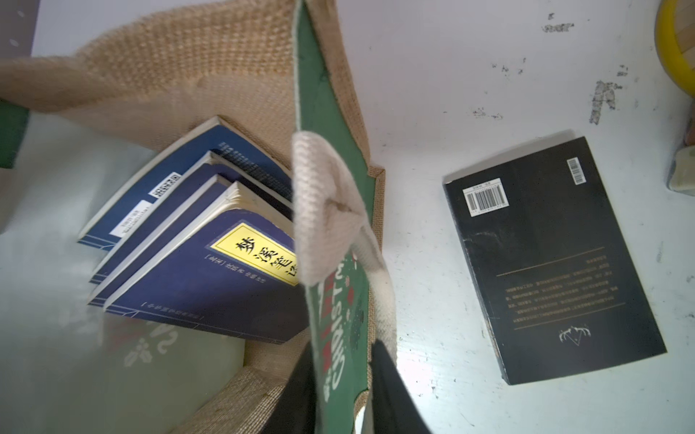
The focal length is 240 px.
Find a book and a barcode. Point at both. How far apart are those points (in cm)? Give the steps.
Book: pixel (558, 286), depth ≈ 24.7 cm
Barcode: pixel (575, 167), depth ≈ 25.0 cm
Offset in the image plane ≈ 11.5 cm
Depth offset = 25.0 - 24.7 = 0.3 cm
Total distance = √(offset in the image plane² + depth offset²) = √(11.5² + 0.3²) = 11.5 cm
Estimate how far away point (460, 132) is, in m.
0.287
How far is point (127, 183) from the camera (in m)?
0.159
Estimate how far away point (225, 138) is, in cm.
15.3
